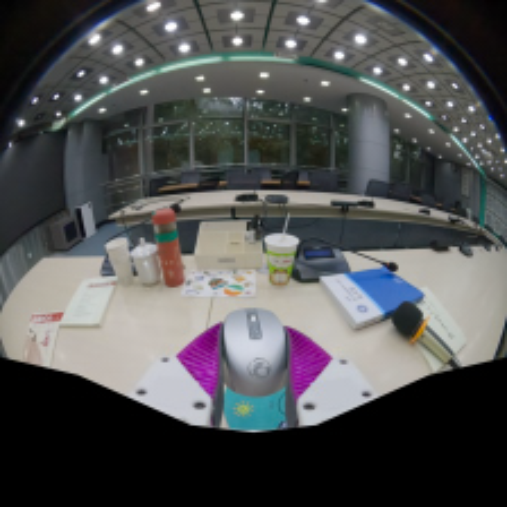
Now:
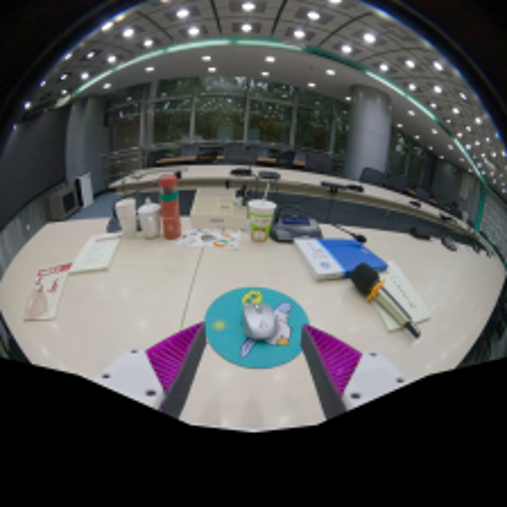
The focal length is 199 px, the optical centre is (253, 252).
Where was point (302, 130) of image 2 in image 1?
[302, 148]
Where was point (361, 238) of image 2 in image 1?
[392, 266]
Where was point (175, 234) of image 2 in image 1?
[177, 280]
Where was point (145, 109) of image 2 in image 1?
[143, 136]
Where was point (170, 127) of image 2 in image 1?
[170, 154]
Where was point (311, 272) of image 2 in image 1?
[347, 320]
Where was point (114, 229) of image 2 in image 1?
[108, 273]
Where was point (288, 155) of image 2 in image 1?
[292, 175]
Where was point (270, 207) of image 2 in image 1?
[292, 243]
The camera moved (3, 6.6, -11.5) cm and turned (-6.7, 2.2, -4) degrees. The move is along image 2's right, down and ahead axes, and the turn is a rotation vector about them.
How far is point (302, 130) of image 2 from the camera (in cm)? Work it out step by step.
Match in image 1: (302, 148)
Lens distortion: too large to triangulate
Estimated depth ≈ 468.2 cm
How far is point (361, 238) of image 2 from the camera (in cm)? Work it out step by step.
Match in image 1: (392, 266)
Lens distortion: too large to triangulate
Estimated depth ≈ 67.6 cm
